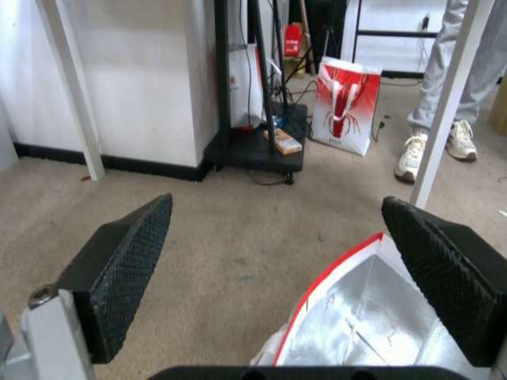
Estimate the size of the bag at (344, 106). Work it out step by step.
Real span ≈ 27.9 cm
Edges: (315, 101), (374, 111)
Apparent span = sqrt((374 - 315)^2 + (111 - 101)^2) = 60 px
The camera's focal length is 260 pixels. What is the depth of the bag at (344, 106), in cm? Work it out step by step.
Distance from the camera = focal length * real span / apparent span = 260 * 27.9 / 60 = 120.9 cm
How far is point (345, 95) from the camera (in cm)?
119.6
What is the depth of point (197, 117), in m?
0.997
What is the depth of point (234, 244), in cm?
79.9
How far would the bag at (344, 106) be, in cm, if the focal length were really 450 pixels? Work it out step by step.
Distance from the camera = focal length * real span / apparent span = 450 * 27.9 / 60 = 209.2 cm
